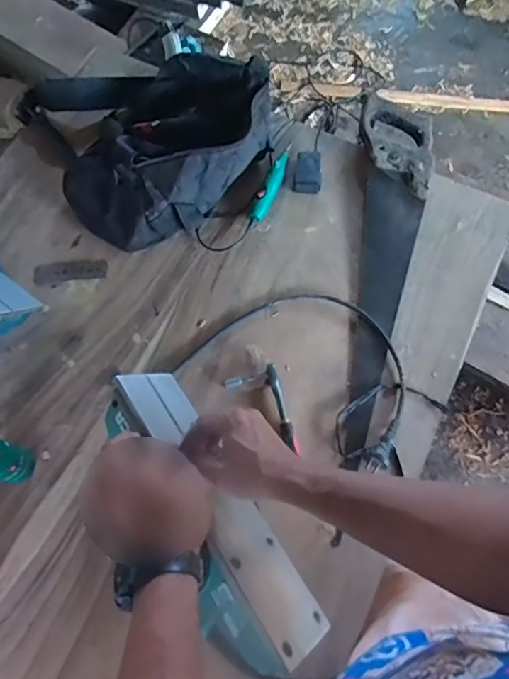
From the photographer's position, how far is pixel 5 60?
180.8 cm

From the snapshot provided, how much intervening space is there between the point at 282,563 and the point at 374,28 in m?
2.14

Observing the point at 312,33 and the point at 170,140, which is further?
the point at 312,33

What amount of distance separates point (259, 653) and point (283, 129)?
77.2cm

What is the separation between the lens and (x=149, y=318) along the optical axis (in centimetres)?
74.7

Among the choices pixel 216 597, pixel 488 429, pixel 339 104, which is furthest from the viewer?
pixel 339 104

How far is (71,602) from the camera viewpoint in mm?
621

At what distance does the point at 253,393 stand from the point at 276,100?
1517mm

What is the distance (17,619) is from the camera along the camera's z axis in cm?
61.1

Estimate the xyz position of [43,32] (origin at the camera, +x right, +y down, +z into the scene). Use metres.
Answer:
(-0.697, -1.014, 1.648)

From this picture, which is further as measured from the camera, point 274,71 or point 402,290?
point 274,71

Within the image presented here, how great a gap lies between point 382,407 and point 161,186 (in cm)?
44.9

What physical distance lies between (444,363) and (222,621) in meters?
0.45

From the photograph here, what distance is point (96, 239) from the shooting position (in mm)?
791

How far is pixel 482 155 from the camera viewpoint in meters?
1.78

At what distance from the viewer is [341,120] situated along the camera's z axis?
6.039 feet

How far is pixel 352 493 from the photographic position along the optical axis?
456mm

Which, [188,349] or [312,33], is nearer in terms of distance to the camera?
[188,349]

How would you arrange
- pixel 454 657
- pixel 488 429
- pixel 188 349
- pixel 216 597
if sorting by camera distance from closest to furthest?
pixel 454 657, pixel 216 597, pixel 188 349, pixel 488 429

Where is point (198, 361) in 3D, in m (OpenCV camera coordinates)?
(-0.081, 0.032, 0.729)

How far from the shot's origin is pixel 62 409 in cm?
70.2

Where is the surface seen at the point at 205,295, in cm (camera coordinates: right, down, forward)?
(-7.5, -6.7, 76.7)

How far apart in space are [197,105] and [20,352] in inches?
18.70
